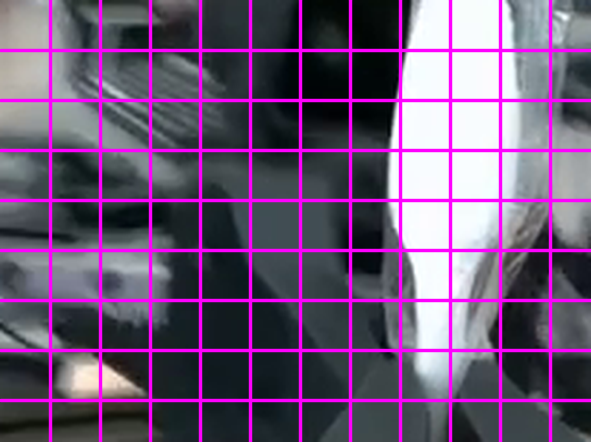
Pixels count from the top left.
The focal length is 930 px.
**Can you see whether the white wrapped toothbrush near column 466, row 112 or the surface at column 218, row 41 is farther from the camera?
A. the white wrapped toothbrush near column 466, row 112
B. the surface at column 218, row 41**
B. the surface at column 218, row 41

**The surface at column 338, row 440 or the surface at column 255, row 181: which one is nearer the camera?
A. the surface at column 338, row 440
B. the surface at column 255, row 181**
A. the surface at column 338, row 440

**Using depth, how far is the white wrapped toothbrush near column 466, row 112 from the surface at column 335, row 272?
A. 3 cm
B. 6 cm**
B. 6 cm

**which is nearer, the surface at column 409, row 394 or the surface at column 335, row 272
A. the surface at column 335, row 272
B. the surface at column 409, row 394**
B. the surface at column 409, row 394

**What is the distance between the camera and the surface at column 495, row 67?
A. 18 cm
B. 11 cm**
B. 11 cm

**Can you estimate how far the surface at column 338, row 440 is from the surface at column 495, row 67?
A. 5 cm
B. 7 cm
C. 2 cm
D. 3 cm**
A. 5 cm

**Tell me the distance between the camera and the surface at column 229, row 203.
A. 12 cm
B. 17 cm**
B. 17 cm

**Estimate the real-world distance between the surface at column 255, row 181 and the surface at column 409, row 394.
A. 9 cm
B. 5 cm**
A. 9 cm

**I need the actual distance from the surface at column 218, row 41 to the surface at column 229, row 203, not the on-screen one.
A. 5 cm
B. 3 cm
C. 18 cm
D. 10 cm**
D. 10 cm

